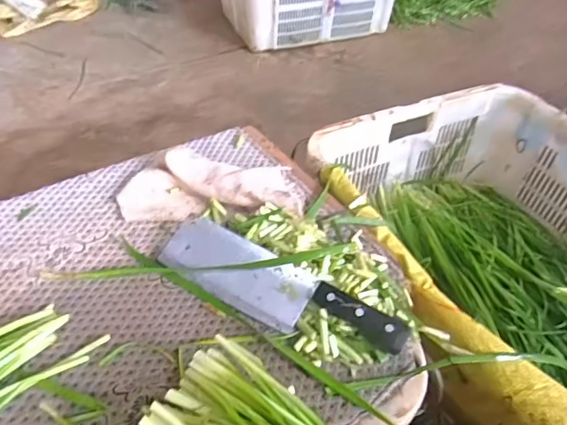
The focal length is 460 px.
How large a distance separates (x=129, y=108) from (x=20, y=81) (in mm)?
435

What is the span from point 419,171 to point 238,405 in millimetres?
708

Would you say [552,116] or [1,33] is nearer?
[552,116]

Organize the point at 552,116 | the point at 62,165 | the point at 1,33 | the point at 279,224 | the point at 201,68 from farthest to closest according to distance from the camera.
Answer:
the point at 1,33 > the point at 201,68 > the point at 62,165 > the point at 552,116 > the point at 279,224

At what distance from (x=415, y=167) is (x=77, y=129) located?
99.5 centimetres

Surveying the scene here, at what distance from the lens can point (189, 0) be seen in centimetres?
218.0

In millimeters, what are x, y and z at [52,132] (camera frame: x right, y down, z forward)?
(-673, -233, 1354)

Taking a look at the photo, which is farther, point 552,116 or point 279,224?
point 552,116

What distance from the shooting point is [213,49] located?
1.813 metres

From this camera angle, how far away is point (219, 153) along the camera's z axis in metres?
0.684

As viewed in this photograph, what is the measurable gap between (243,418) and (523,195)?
0.813 m

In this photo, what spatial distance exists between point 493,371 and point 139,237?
41.2 centimetres

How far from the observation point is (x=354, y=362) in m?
0.444

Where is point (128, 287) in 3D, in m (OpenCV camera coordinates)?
(-0.167, 0.081, 0.499)

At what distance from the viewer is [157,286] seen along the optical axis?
503 mm

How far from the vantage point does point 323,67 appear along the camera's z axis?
171.0 centimetres

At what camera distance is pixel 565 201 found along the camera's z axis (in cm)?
85.6

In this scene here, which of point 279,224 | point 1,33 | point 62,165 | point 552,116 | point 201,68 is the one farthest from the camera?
point 1,33

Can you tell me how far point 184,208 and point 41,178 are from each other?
82.6 centimetres

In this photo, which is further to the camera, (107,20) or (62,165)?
(107,20)

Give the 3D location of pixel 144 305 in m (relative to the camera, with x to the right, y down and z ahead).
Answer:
(-0.146, 0.098, 0.485)

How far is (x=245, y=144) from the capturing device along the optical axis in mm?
701

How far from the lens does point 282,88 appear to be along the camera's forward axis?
159.9 centimetres
